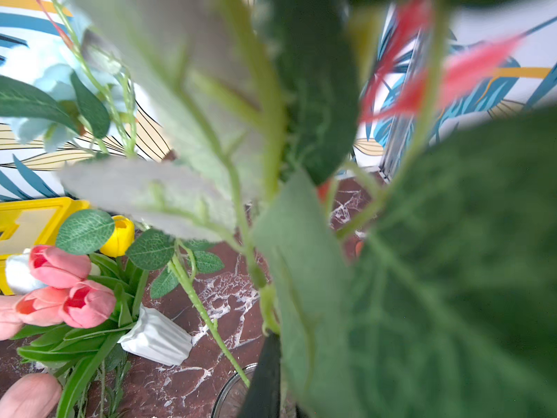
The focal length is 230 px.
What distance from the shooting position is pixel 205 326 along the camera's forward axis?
1.638ft

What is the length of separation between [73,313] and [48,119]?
0.492ft

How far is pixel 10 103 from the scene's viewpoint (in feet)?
0.425

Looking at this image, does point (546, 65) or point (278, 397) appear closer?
point (278, 397)

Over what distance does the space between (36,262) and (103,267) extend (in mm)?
79

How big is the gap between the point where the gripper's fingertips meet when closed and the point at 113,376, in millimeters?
543

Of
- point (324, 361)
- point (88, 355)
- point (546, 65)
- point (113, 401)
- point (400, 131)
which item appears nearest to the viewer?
point (324, 361)

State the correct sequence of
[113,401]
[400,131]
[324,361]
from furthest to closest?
[400,131], [113,401], [324,361]

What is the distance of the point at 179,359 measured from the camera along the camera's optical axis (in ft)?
1.467

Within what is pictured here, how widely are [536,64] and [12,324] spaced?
707 millimetres

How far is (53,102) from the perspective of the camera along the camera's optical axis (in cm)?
14.9

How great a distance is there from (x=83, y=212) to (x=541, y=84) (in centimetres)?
59.4

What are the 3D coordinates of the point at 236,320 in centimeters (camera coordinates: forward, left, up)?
(50.0, 8.6, -21.8)

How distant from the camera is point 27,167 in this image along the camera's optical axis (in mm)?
525

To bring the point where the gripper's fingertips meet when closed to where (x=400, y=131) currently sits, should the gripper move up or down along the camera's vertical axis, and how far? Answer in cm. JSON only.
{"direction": "up", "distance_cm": 25.6}

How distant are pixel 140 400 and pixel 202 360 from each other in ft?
0.378

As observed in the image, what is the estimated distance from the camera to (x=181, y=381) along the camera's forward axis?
445mm

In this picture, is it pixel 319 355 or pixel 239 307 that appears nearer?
pixel 319 355

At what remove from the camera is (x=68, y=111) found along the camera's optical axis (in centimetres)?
16.3

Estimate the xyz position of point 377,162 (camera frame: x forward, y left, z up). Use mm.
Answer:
(750, -323, 143)

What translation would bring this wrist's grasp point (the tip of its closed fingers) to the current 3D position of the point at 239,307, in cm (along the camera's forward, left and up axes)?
(42.0, 8.8, -14.9)

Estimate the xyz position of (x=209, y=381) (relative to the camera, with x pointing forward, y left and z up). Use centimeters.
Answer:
(44.2, 12.6, -29.6)

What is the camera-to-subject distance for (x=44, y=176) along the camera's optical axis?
54.5cm

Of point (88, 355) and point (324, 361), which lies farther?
point (88, 355)

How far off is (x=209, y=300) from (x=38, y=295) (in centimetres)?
34.9

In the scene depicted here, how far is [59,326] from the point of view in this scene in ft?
0.816

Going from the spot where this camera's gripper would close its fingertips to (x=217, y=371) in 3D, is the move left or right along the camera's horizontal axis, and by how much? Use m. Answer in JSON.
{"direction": "left", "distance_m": 0.119}
